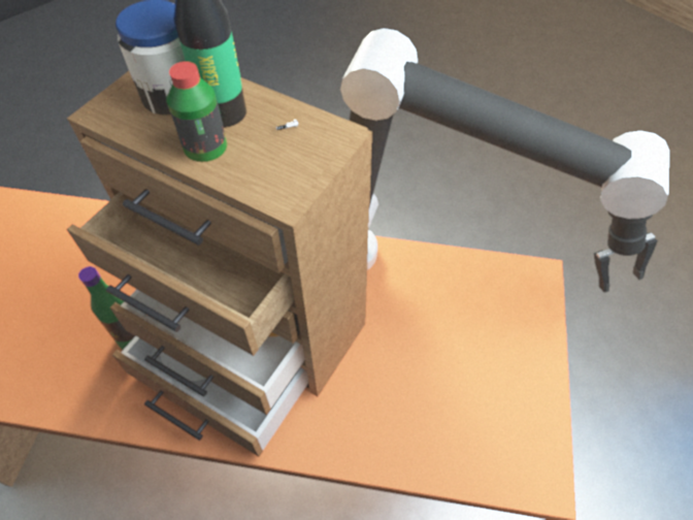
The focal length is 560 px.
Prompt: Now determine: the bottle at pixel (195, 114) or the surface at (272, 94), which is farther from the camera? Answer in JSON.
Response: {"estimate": "surface at (272, 94)"}

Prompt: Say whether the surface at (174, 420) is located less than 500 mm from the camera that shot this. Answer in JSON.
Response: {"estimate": false}

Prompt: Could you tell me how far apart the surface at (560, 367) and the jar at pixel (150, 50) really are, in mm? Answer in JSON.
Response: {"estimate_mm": 892}

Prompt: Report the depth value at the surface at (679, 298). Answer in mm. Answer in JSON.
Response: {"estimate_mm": 1959}

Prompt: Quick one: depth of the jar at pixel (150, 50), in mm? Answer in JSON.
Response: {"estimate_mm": 662}

